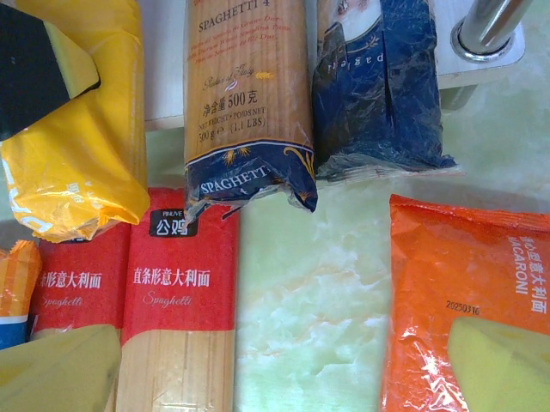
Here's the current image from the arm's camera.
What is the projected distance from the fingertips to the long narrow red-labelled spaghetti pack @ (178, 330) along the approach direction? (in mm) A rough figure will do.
104 mm
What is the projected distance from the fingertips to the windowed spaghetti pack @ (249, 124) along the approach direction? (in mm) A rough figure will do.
100 mm
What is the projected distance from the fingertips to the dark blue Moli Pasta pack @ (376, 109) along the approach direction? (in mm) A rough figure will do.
86 mm
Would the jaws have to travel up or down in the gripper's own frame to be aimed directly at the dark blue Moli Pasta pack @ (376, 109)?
Up
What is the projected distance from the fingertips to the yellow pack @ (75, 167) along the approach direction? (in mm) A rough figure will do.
100 mm
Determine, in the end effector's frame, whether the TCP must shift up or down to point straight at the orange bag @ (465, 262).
Down
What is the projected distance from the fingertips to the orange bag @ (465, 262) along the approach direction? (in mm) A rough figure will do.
86 mm
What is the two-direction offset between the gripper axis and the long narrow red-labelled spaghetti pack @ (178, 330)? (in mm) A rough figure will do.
Left: 70 mm, down: 102 mm
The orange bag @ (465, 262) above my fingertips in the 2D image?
Yes
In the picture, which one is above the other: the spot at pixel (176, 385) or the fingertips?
The fingertips
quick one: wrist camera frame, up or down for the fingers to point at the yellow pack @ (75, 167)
Up
